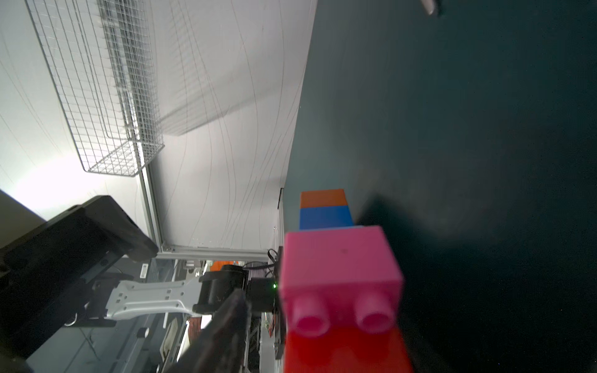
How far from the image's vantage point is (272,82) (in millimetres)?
597

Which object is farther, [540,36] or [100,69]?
[100,69]

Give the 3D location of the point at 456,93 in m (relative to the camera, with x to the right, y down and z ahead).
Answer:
(0.064, -0.034, 0.085)

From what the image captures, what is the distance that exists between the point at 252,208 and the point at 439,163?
2.627 ft

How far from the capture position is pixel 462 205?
7.8cm

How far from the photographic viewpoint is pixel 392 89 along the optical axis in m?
0.127

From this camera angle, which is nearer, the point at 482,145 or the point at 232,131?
the point at 482,145

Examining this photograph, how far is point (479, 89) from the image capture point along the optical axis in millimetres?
76

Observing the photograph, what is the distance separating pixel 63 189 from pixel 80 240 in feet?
2.872

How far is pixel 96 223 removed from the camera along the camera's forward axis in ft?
0.609

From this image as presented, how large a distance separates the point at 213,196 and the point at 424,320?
2.657 ft

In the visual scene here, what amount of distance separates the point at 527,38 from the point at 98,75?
83.2 centimetres

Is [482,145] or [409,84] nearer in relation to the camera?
[482,145]

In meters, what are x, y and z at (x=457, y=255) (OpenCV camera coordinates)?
(0.059, 0.025, 0.078)

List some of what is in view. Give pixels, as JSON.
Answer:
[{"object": "pink brick", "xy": [339, 268]}]

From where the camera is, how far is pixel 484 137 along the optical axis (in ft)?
0.240

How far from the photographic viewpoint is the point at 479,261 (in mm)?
71

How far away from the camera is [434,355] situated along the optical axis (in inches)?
2.59
